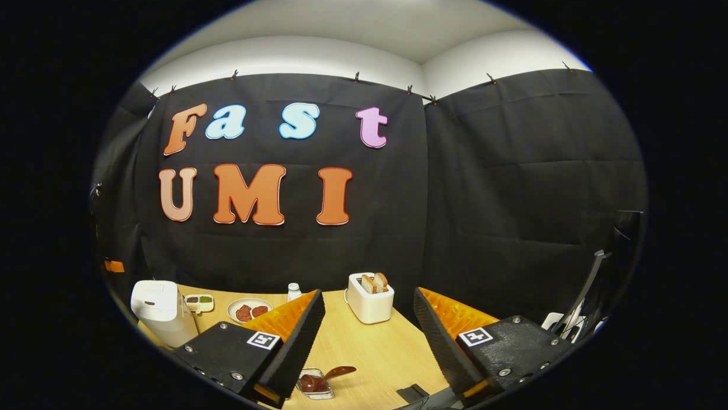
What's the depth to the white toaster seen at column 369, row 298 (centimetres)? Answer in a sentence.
The camera sees the white toaster seen at column 369, row 298 at a depth of 53.7 centimetres.

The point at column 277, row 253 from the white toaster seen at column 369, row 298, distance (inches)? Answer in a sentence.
Going straight from the point at column 277, row 253 to the white toaster seen at column 369, row 298 covers 20.6 inches.

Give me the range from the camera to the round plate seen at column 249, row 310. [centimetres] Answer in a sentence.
Along the camera's viewing axis, the round plate seen at column 249, row 310 is 54.1 centimetres out.

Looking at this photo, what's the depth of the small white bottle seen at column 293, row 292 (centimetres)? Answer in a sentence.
Relative to the camera, the small white bottle seen at column 293, row 292 sits at a depth of 53.5 centimetres.

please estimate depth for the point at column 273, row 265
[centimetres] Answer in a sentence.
Along the camera's viewing axis, the point at column 273, row 265 is 80.9 centimetres out.

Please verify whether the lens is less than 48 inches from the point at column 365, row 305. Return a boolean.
True

